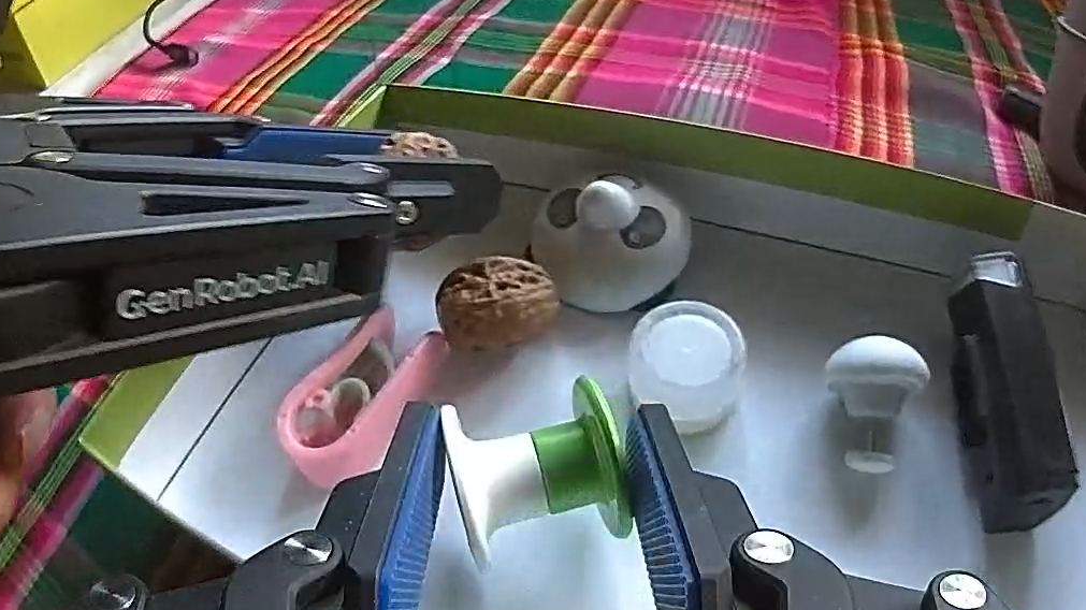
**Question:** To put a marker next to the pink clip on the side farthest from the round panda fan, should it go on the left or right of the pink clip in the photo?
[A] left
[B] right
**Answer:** A

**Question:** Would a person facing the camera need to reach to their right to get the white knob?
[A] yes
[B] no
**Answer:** B

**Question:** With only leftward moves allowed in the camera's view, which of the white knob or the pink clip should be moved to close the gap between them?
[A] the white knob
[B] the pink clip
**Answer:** A

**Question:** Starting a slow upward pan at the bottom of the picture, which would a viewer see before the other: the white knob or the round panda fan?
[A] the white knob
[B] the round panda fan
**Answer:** A

